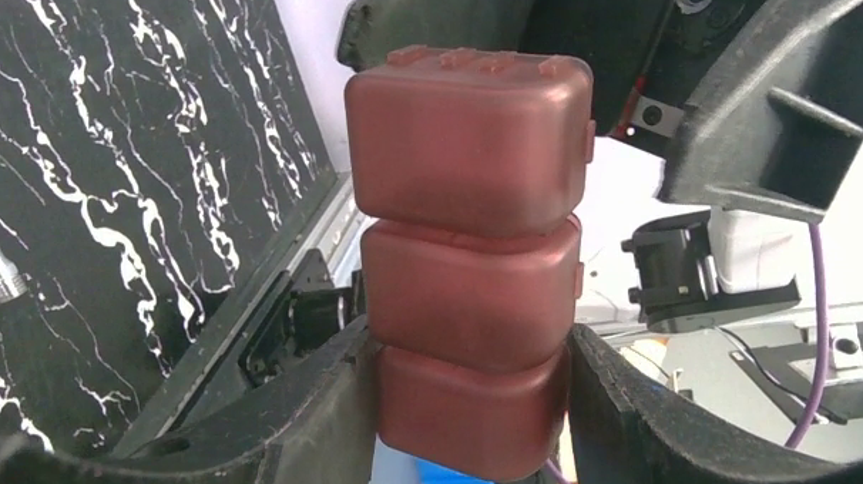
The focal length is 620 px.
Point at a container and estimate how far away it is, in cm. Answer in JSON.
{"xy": [469, 124], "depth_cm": 9.7}
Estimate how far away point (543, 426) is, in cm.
12.1
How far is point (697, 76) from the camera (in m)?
0.19
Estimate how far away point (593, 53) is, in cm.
18.6
